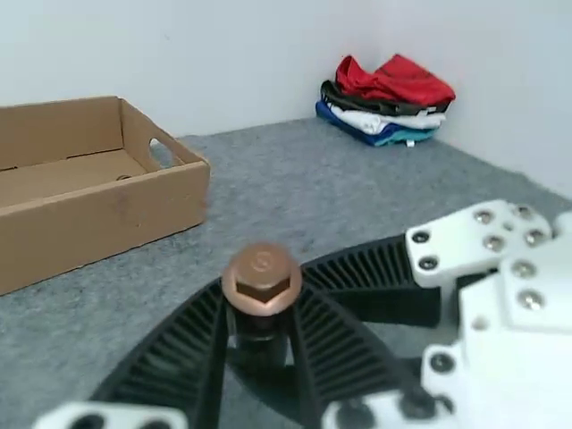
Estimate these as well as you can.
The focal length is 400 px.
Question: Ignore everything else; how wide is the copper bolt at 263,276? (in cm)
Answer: 2.0 cm.

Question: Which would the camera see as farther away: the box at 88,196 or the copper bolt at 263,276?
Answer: The box.

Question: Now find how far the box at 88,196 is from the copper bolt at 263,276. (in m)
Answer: 0.247 m.

